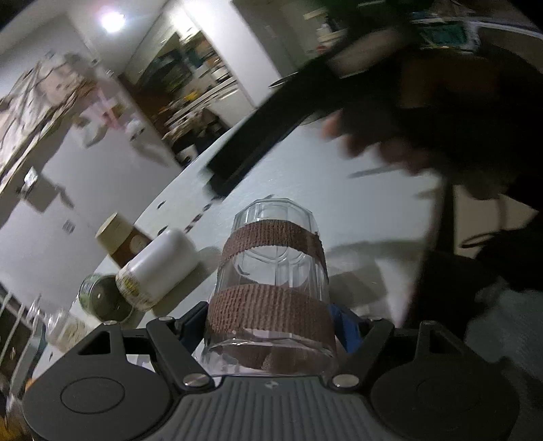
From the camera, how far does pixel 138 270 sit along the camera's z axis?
0.266m

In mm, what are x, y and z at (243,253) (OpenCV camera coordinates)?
(-14, 3, 131)

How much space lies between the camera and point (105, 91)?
35.32 inches

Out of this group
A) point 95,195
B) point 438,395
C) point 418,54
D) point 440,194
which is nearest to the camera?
point 438,395

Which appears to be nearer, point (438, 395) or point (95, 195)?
point (438, 395)

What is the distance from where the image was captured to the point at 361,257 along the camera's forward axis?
0.639 feet

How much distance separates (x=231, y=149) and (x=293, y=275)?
79 millimetres

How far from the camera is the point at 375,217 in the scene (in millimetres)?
214

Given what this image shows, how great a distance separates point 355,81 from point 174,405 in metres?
0.151

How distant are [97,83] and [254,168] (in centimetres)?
116.8

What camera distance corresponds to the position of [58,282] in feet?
2.959

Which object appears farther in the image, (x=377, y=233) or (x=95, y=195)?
(x=95, y=195)

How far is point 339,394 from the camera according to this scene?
55 millimetres

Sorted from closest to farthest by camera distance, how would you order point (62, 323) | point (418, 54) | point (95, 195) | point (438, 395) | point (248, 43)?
1. point (438, 395)
2. point (418, 54)
3. point (62, 323)
4. point (95, 195)
5. point (248, 43)

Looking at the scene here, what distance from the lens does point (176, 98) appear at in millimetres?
2931

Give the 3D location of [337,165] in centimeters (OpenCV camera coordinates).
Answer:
(8.6, -10.6, 30.8)

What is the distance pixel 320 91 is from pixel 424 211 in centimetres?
14.3

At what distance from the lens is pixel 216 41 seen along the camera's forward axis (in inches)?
60.46

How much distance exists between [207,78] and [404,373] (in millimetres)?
3233

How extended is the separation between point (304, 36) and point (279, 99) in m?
2.321

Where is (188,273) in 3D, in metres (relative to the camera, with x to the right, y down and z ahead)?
(-0.101, 0.032, 0.299)

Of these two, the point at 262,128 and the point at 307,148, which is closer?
the point at 262,128

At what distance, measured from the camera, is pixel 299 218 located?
0.149m
